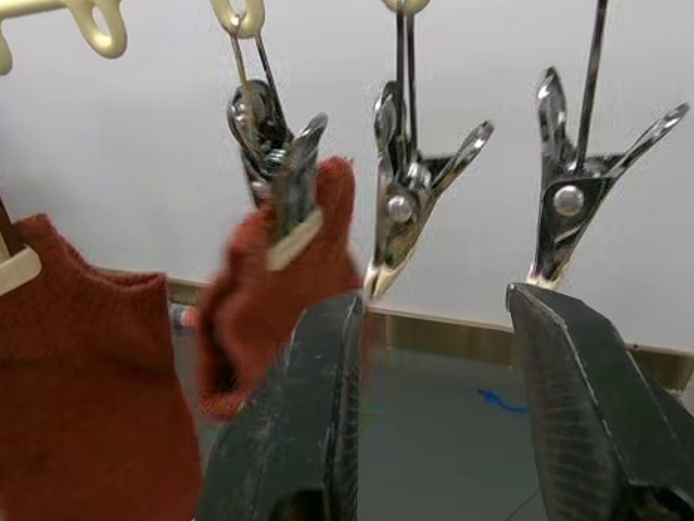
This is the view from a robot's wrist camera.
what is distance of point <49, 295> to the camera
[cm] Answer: approximately 20.5 centimeters
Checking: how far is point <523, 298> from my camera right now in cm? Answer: approximately 9.6 centimeters
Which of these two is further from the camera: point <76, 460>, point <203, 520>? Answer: point <76, 460>
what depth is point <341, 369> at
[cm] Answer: approximately 7.4 centimeters
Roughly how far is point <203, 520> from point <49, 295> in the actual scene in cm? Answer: approximately 16.8 centimeters
